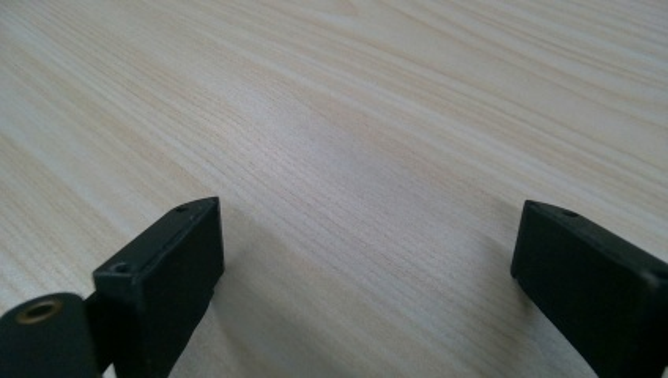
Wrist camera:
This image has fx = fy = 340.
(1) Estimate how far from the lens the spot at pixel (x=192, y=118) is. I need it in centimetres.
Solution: 12.9 cm
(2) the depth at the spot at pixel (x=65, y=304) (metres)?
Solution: 0.049 m
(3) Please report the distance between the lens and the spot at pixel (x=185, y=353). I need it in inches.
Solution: 3.6 in
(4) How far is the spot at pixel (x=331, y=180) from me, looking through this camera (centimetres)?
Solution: 11.6 cm
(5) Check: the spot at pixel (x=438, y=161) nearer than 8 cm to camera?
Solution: No
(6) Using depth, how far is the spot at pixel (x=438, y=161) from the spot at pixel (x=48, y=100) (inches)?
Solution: 6.0 in
